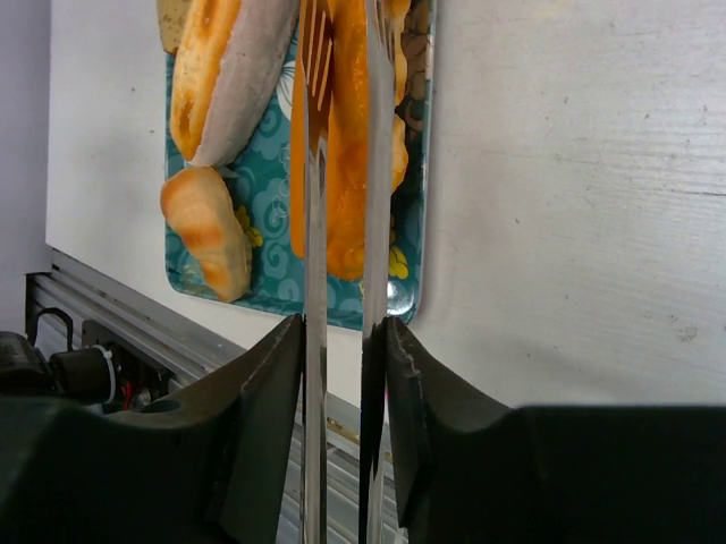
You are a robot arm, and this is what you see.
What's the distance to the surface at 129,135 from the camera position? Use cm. 46.7
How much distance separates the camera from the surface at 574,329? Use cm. 20.6
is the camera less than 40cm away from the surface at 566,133 yes
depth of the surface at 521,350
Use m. 0.222
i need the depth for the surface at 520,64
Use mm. 215
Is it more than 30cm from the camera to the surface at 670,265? no
